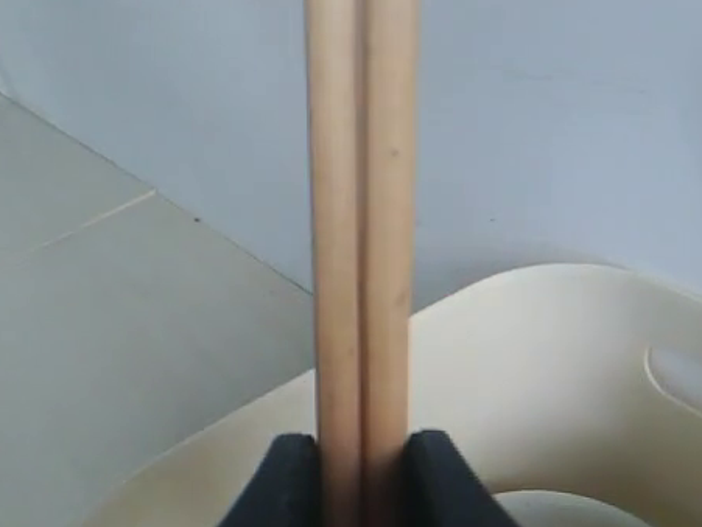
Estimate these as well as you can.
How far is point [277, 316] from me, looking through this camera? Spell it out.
sixty-three centimetres
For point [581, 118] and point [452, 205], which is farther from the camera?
point [452, 205]
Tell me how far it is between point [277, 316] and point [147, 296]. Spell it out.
fifteen centimetres
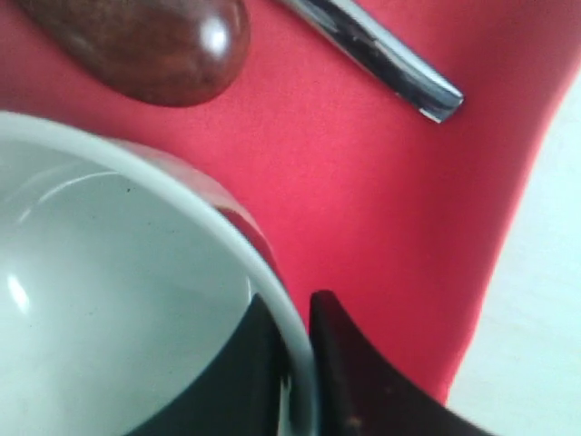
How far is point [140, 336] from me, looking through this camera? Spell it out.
fifteen centimetres
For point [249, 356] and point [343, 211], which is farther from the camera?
point [343, 211]
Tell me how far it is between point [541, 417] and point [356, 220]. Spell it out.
twelve centimetres
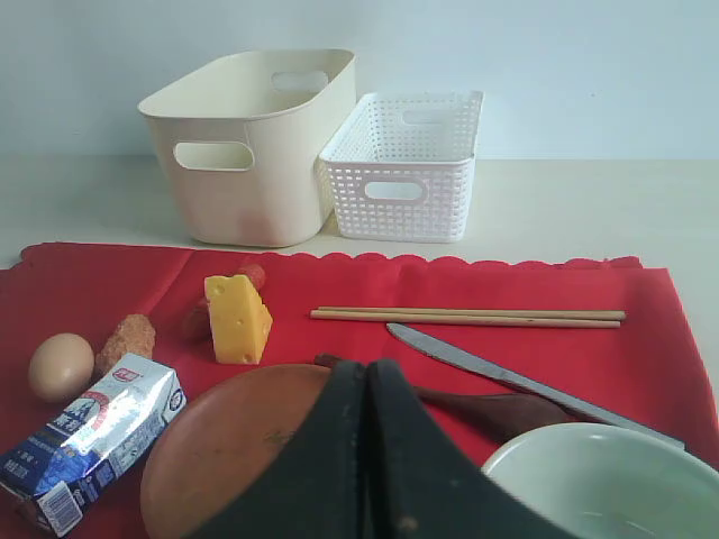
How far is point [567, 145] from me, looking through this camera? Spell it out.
sixty-six centimetres
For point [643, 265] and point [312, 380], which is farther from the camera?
point [643, 265]
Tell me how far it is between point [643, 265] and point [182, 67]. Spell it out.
fifty-nine centimetres
